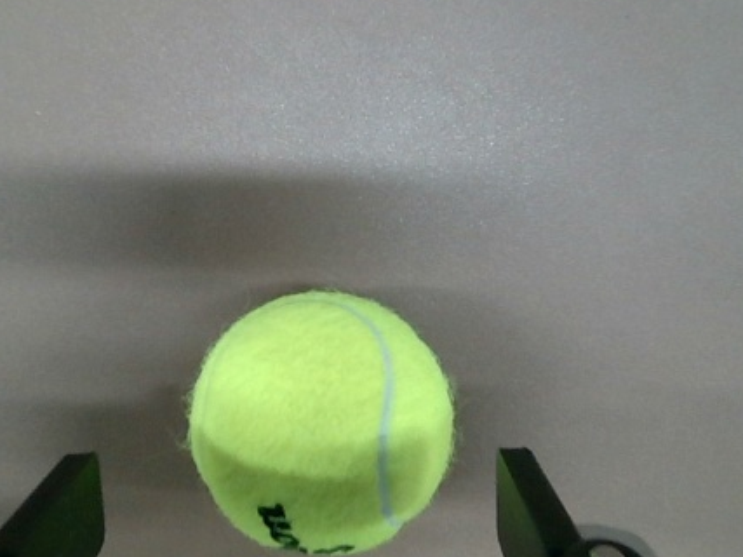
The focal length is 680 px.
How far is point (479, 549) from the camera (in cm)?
21.5
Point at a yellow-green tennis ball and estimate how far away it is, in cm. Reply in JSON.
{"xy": [319, 399], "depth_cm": 15.6}
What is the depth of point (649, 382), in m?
0.213
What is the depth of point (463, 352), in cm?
21.0
